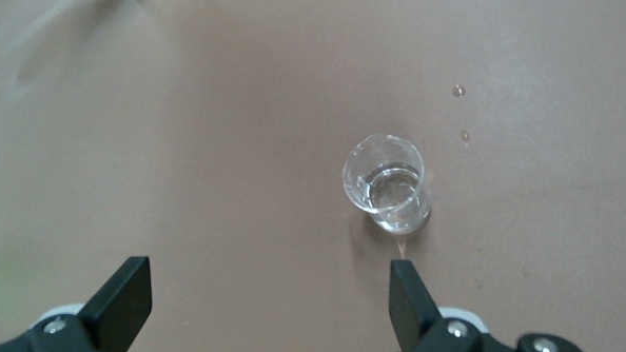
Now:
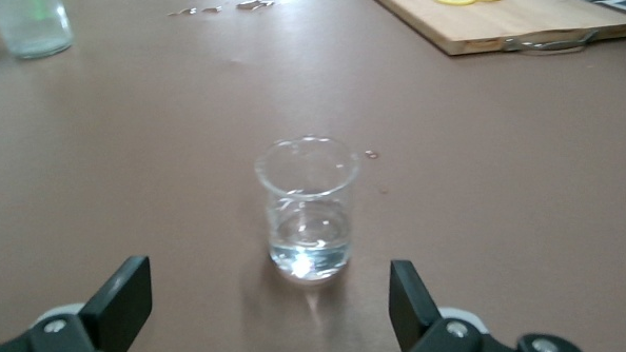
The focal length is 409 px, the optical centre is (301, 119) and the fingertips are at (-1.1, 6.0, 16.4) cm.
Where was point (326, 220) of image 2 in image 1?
[402, 185]
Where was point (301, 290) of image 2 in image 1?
[394, 238]
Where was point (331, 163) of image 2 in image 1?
[396, 150]
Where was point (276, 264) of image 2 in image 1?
[372, 218]
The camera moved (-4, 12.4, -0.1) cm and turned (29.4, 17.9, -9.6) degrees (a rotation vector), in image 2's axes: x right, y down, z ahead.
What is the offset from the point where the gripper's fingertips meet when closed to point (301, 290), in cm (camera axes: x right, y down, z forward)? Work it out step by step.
Same point in image 1: (394, 238)
Lens distortion: small
Without the rotation = (394, 238) rotated by (-29.4, -17.9, 9.6) degrees = (221, 541)
Parallax in y = 541 - 290 = 251 px
Pixels from centre = 541 - 119 = 422 px
Depth = (focal length * move down - pixels from centre * move ahead) / parallax = (409 * 12.4 - 422 * (-0.1)) / 251 = (5071.6 - (-42.2)) / 251 = 5113.8 / 251 = 20.4 cm
Right of the camera = (x - centre x) * depth / focal length = (301 - 301) * 20.4 / 409 = 0.0 cm
Down from the camera = (y - centre y) * depth / focal length = (290 - 119) * 20.4 / 409 = 8.5 cm
Offset = (right, down, depth) - fingertips = (0.0, 8.5, 20.4) - (-1.1, 6.0, 16.4) = (1.1, 2.5, 4.0) cm
Would closing now pinch that exact spot? no
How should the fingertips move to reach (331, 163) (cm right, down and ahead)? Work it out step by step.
Same point in image 1: (396, 150)
Lens distortion: small
Without the rotation = (396, 150) rotated by (-29.4, -17.9, 9.6) degrees = (242, 397)
Parallax in y = 397 - 163 = 234 px
Pixels from centre = 397 - 119 = 278 px
Depth = (focal length * move down - pixels from centre * move ahead) / parallax = (409 * 12.4 - 278 * (-0.1)) / 234 = (5071.6 - (-27.8)) / 234 = 5099.4 / 234 = 21.8 cm
Right of the camera = (x - centre x) * depth / focal length = (331 - 301) * 21.8 / 409 = 1.6 cm
Down from the camera = (y - centre y) * depth / focal length = (163 - 119) * 21.8 / 409 = 2.3 cm
Offset = (right, down, depth) - fingertips = (1.6, 2.3, 21.8) - (-1.1, 6.0, 16.4) = (2.7, -3.7, 5.4) cm
Would closing now pinch that exact spot? no
